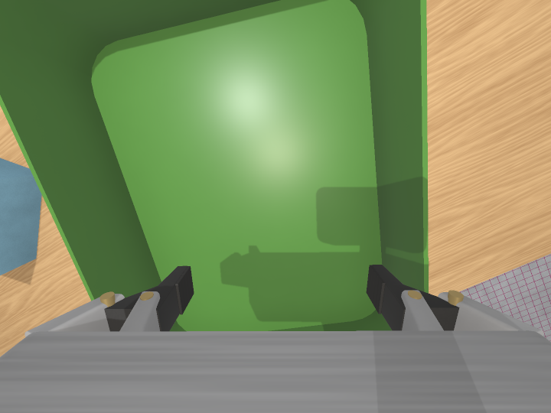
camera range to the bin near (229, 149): 8.0 in.
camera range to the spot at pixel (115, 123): 8.0 in.
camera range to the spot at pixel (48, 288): 10.2 in.
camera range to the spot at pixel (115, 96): 7.7 in.
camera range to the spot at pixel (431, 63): 7.2 in.
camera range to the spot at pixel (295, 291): 9.5 in.
